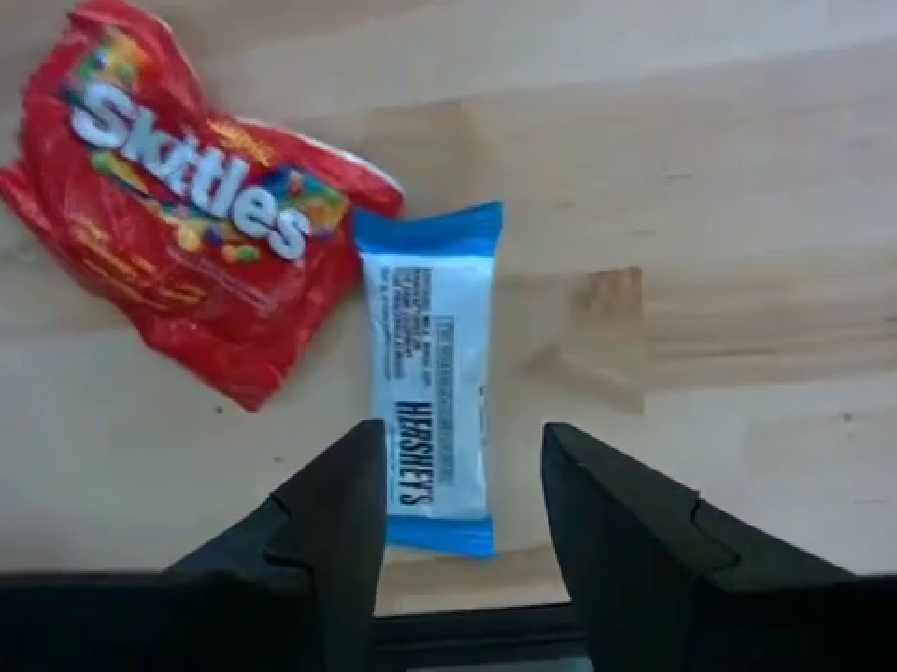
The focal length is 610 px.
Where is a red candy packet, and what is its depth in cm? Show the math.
Location: (182, 206)
Endpoints: (23, 92), (334, 305)
Size in pixels = √((334 − 23)² + (305 − 92)²) = 377 px
Real size ≈ 8.0 cm
Depth = focal length × real size ÷ size in pixels = 610 × 8.0 ÷ 377 = 12.9 cm
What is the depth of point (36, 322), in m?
0.16
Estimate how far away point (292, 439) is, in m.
0.17
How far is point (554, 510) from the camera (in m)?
0.10
